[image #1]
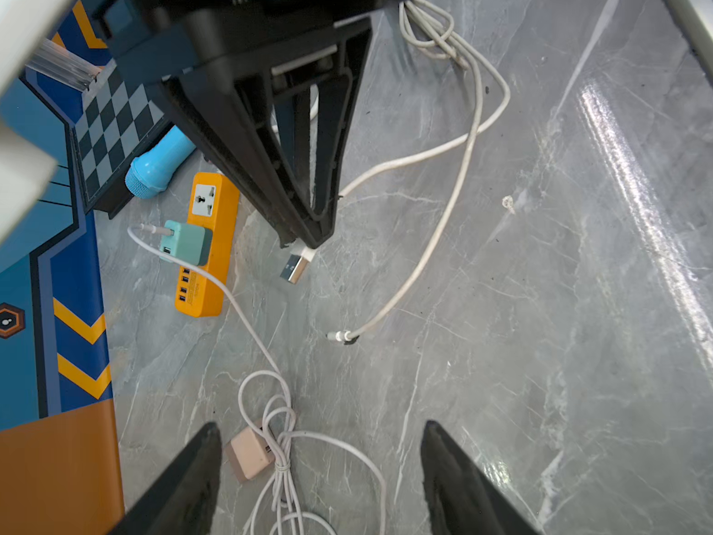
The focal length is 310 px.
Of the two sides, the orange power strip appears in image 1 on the left.
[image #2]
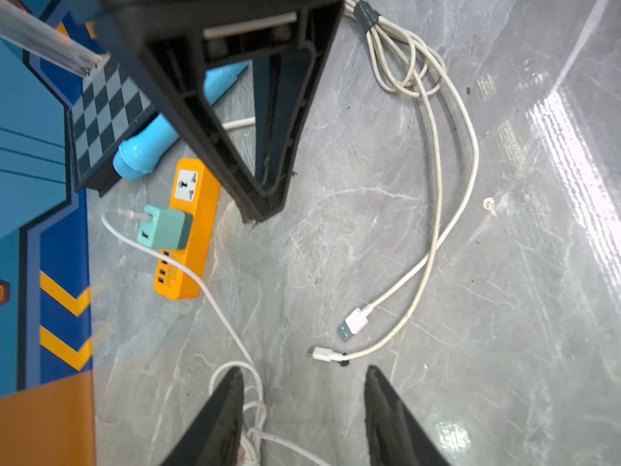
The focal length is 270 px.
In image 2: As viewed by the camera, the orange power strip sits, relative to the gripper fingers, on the left.
